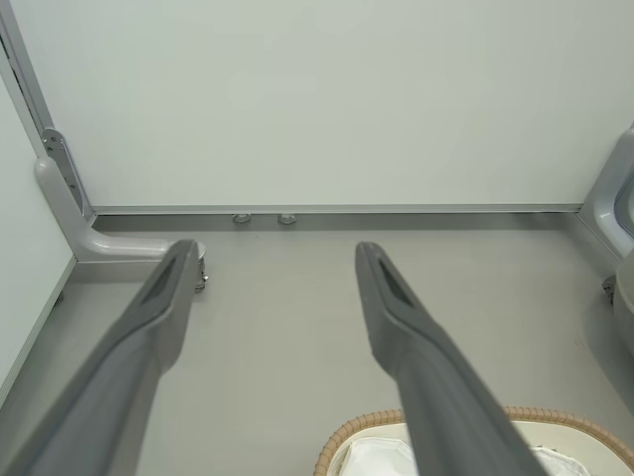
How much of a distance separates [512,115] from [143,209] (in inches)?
25.26

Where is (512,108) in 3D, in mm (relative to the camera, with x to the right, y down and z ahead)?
(302, -202, 642)

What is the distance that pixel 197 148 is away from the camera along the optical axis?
62.6 centimetres

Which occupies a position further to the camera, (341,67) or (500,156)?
(500,156)

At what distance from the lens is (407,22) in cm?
53.8

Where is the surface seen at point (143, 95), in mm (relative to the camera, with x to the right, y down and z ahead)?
(-259, -216, 557)

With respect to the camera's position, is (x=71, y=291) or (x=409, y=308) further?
(x=71, y=291)

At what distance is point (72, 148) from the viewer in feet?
1.964

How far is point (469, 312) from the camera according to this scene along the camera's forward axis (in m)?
0.672

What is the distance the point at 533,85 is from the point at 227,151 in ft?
1.567

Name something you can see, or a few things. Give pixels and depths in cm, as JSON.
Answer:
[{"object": "basket", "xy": [603, 438], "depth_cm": 38.1}]

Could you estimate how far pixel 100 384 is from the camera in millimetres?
62

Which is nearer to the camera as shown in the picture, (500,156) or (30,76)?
(30,76)

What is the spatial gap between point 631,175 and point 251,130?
68.2 centimetres

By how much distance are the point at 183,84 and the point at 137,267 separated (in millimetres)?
333

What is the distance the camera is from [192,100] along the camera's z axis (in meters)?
0.572

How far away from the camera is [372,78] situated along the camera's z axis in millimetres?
584

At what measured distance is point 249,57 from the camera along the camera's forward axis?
0.543 m
